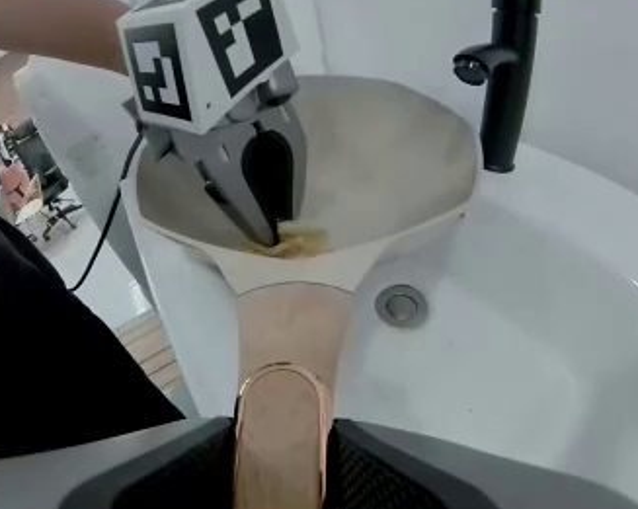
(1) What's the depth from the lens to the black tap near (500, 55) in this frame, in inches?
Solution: The black tap near (500, 55) sits about 7.6 inches away.
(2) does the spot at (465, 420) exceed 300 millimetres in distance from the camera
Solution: no
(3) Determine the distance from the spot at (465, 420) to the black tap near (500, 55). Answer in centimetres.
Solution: Estimated: 25.7 centimetres.
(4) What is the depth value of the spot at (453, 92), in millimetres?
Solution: About 375 millimetres from the camera.
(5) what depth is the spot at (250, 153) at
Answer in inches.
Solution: The spot at (250, 153) sits about 8.7 inches away.
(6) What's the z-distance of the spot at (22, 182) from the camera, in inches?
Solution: Around 67.7 inches.
